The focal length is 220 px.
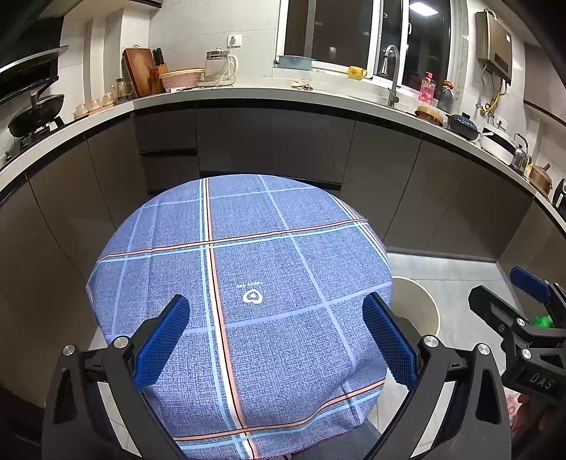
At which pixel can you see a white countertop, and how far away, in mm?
(269, 95), 717 mm

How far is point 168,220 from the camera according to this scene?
417 mm

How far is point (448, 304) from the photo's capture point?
92.1cm

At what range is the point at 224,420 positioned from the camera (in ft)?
0.570

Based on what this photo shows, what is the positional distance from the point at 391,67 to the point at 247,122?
46.72 inches

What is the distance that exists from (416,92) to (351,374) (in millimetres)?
1793

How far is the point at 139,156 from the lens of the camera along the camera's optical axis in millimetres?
909

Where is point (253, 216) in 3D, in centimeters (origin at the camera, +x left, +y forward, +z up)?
(5.0, 44.8, 4.5)

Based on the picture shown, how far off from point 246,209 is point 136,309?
29.9cm

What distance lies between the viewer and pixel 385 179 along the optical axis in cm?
90.6

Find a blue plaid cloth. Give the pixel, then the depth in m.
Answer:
(247, 269), 0.341 m

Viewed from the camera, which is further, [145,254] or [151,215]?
[151,215]

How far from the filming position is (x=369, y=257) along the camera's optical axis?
1.224 ft

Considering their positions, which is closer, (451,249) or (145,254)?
(145,254)

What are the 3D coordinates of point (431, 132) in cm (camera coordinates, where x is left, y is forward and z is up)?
(-68.4, 70.7, 47.0)

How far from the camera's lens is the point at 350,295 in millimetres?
309

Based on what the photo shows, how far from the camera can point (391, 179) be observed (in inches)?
35.56

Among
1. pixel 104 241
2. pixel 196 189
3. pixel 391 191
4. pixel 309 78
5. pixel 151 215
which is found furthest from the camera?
pixel 309 78

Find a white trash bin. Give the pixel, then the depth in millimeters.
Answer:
(421, 308), 442 millimeters

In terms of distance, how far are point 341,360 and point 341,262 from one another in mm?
176
